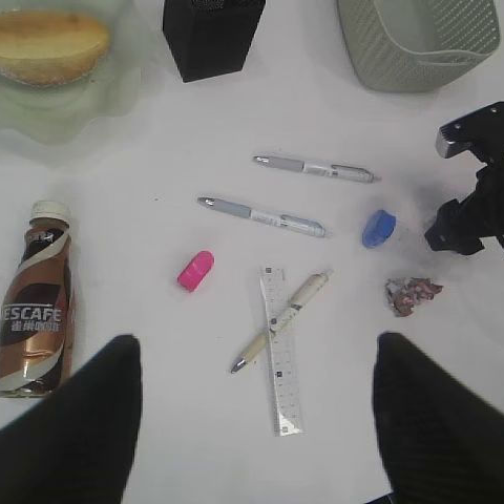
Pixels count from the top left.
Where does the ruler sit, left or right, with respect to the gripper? right
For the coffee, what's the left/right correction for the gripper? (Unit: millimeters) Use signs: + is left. 174
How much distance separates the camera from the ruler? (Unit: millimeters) 496
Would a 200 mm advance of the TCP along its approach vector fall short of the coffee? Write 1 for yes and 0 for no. 1
